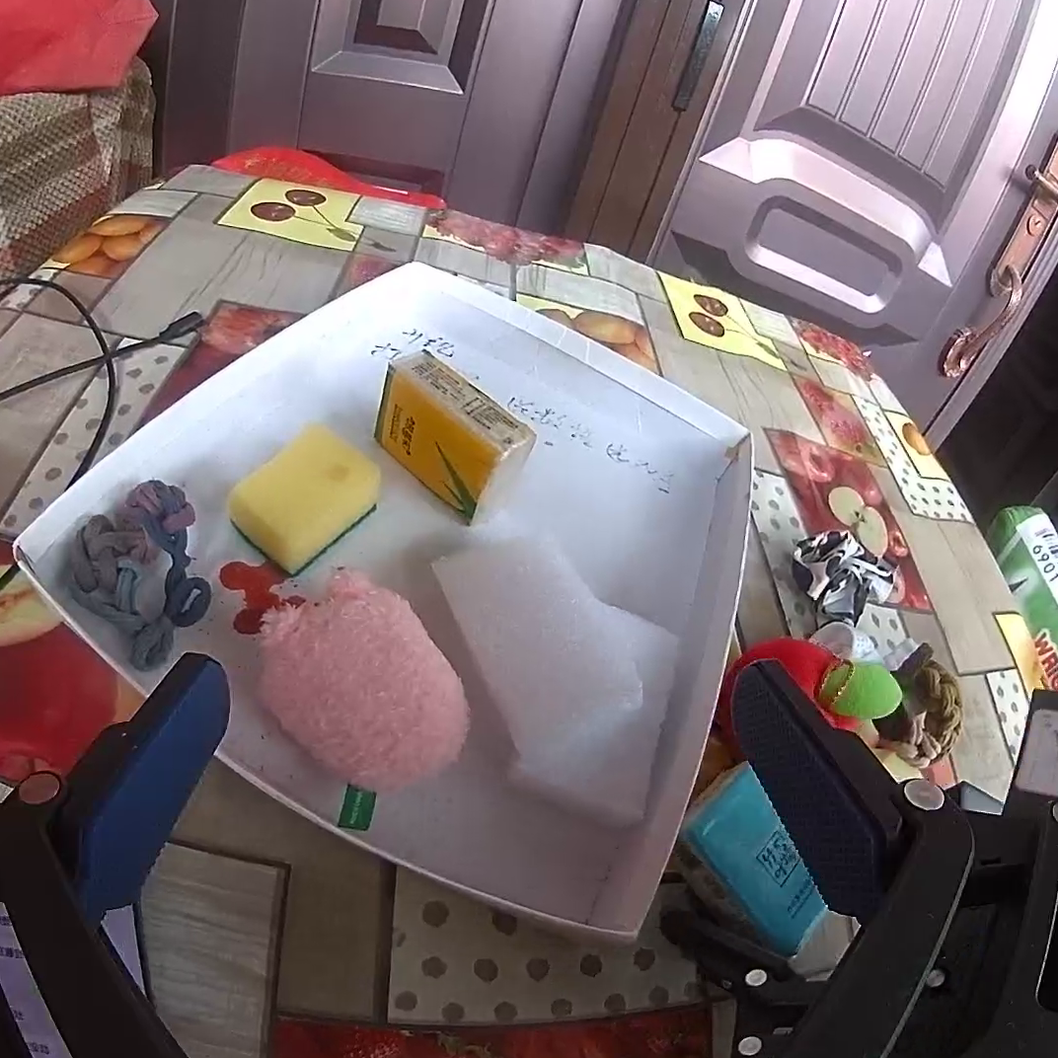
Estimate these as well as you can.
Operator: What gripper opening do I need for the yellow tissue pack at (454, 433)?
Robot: 0.076 meters
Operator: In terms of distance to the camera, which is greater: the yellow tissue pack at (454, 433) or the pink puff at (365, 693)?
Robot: the yellow tissue pack
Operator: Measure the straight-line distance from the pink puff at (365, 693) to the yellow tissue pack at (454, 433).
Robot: 0.126 meters
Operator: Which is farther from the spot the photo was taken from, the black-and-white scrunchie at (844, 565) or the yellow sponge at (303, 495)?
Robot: the black-and-white scrunchie
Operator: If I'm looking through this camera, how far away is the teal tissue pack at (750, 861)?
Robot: 0.179 meters
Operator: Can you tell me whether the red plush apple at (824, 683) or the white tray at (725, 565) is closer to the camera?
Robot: the red plush apple
